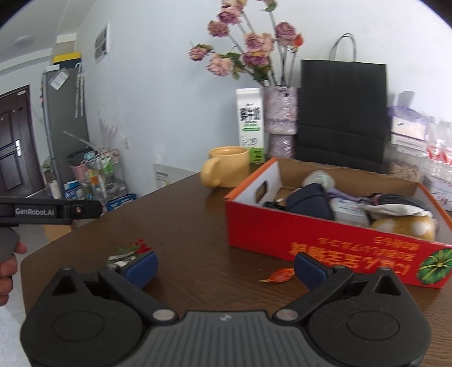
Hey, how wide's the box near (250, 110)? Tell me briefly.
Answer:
roughly 7.3 cm
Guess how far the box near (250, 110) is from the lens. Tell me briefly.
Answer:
56.4 cm, roughly.
